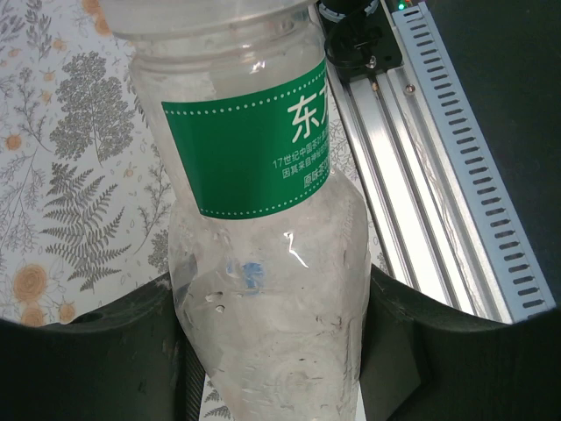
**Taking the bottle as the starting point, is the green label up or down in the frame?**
up

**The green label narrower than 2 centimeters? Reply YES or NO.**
NO

